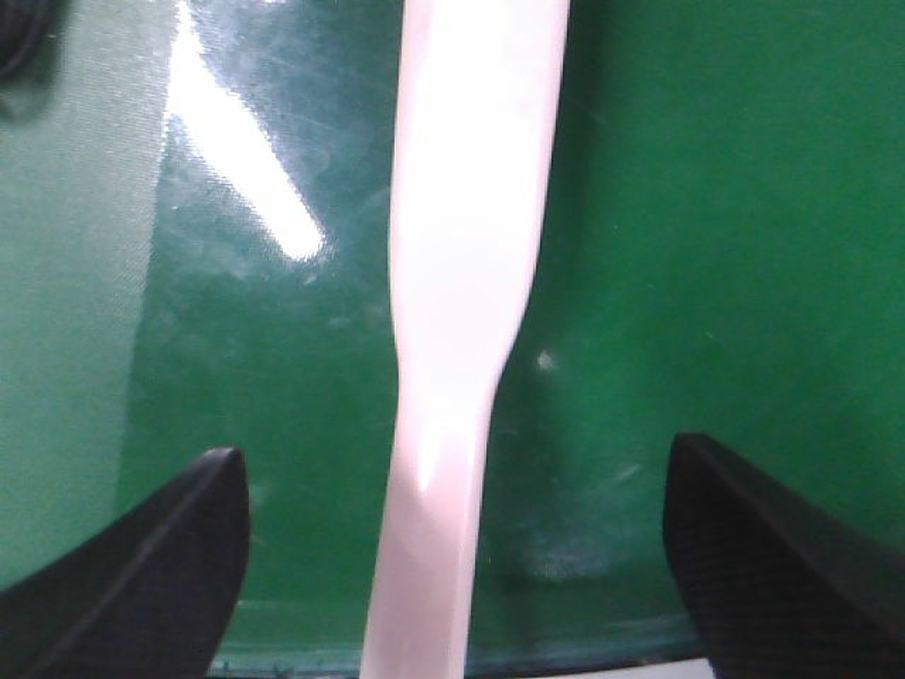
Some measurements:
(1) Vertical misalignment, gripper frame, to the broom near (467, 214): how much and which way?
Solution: Approximately 3.2 centimetres up.
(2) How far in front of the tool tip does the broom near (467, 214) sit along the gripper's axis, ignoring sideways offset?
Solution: About 7.3 centimetres.
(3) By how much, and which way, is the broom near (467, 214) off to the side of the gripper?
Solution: That's 0.4 centimetres right.
